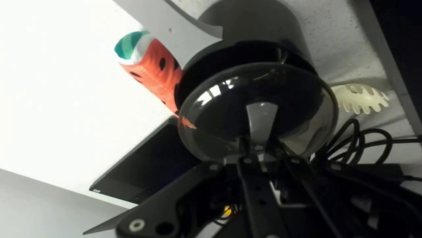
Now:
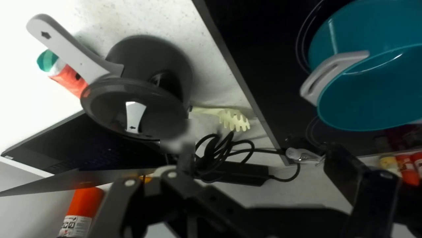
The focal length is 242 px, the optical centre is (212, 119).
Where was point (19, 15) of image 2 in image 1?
[90, 9]
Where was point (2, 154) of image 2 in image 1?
[90, 188]
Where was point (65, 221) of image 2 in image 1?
out of view
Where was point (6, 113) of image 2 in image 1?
[89, 141]
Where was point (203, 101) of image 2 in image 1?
hidden
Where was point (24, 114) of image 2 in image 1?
[105, 140]
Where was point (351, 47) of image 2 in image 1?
out of view
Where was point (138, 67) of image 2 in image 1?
[243, 25]
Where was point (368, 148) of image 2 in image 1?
out of view
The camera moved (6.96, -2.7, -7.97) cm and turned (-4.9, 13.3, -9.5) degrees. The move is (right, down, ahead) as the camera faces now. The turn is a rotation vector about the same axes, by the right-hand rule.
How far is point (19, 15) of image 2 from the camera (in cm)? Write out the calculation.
Match in image 1: (90, 9)
Lens distortion: small
Corrected for the turn = (90, 9) rotated by (4.9, -13.3, 9.5) degrees = (27, -66)
Shift in y = -66 − 15 = -81 px
Pixels from centre = -66 − 119 = -185 px
Depth = (focal length × move down − pixels from centre × move ahead) ÷ shift = (242 × (-2.7) − (-185) × (-7.97)) ÷ (-81) = (-653.4 − 1474.45) ÷ (-81) = -2127.85 ÷ (-81) = 26.3 cm
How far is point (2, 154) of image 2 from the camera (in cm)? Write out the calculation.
Match in image 1: (90, 188)
Lens distortion: small
Corrected for the turn = (90, 188) rotated by (4.9, -13.3, 9.5) degrees = (2, 147)
Shift in y = 147 − 154 = -7 px, too small to triangulate
Depth ≈ 55.7 cm
